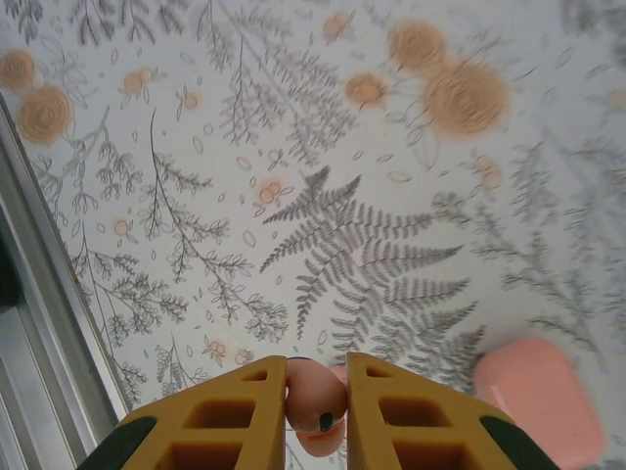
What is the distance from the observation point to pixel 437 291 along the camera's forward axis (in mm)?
208

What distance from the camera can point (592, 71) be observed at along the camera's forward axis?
20.9cm

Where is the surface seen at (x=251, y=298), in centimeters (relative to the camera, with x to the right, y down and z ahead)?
(-3.6, 3.7, 22.2)

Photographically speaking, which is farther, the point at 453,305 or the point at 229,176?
the point at 229,176

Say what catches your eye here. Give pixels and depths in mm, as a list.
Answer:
- small salmon-pink earbud (315, 397): 84 mm
- metal rail (39, 323): 240 mm

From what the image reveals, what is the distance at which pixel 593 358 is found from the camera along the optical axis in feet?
0.637

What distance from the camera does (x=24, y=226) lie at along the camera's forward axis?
24.8 centimetres

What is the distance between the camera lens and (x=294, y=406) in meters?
0.083

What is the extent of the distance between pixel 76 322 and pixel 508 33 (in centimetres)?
30.8

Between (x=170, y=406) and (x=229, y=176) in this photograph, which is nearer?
(x=170, y=406)

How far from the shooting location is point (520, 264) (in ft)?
0.668

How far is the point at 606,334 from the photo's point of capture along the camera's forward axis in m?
0.194

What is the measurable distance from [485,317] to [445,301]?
0.87 inches

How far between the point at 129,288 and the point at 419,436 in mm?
216

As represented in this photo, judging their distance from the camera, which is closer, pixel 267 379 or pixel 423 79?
pixel 267 379

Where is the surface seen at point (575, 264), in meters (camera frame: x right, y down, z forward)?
(0.137, 0.016, 0.200)

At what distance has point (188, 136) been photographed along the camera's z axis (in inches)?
9.37

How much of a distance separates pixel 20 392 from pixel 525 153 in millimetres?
331
